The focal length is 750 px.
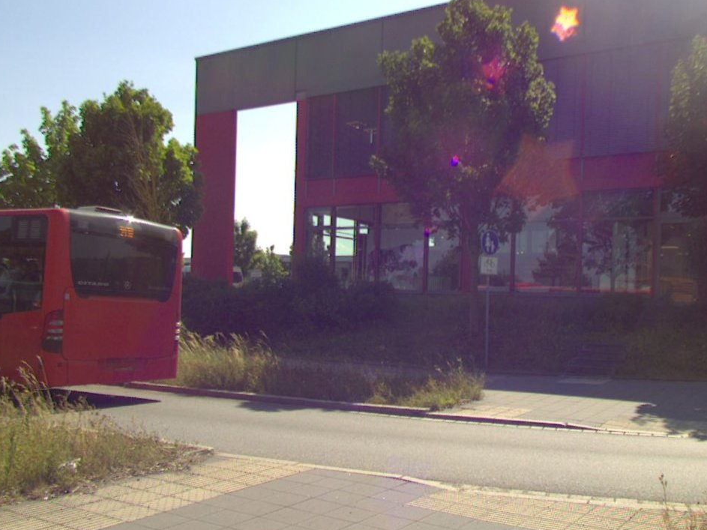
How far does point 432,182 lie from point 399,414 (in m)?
8.61

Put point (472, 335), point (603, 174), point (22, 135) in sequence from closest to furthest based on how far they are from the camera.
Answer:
1. point (472, 335)
2. point (603, 174)
3. point (22, 135)

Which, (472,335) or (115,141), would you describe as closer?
(472,335)

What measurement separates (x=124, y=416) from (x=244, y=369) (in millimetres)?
3311

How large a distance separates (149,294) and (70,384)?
1646mm

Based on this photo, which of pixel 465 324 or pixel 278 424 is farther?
pixel 465 324

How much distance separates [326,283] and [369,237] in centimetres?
844

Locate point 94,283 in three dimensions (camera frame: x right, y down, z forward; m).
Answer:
(-3.47, 0.26, 10.20)

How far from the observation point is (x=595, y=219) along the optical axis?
92.1 ft

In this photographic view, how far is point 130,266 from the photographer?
10649 mm

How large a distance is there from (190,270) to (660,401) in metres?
7.94

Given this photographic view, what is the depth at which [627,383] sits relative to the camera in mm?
14726

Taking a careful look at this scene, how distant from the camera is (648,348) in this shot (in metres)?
16.8

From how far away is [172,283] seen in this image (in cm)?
1138

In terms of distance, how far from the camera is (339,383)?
12452 millimetres

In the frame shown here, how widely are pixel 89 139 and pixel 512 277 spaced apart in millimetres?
15102

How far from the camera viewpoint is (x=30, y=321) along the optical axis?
10.6m

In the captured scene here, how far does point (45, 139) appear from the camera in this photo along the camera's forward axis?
97.8 feet

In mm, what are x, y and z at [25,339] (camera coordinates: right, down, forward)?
(-4570, 1015, 10629)

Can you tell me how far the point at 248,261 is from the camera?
56.5 m

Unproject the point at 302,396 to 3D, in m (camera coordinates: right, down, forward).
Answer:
(-0.83, 2.12, 12.29)

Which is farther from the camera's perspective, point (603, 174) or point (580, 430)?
point (603, 174)

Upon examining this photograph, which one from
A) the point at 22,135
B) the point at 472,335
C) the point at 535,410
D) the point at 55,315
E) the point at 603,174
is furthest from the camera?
the point at 22,135
